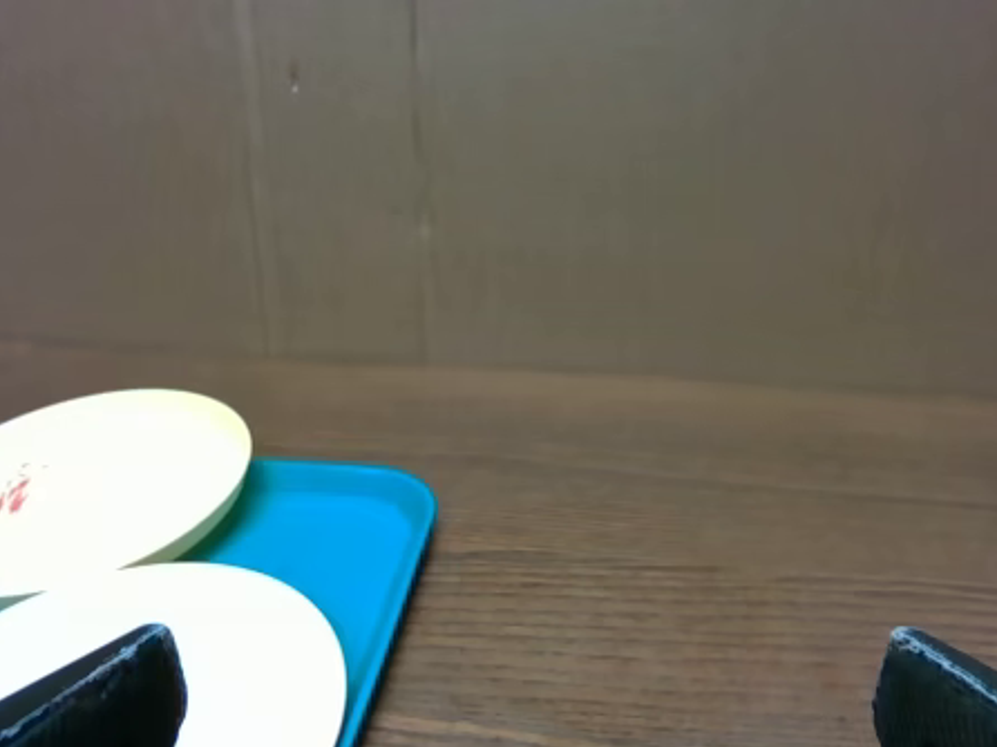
Should the robot shift its gripper right or left to close the space between the gripper and the white plate @ 92,484?
=> left
Is the tray @ 325,526 within 83 cm of the gripper's fingertips, taking the shortest straight path? (yes/no)
=> yes
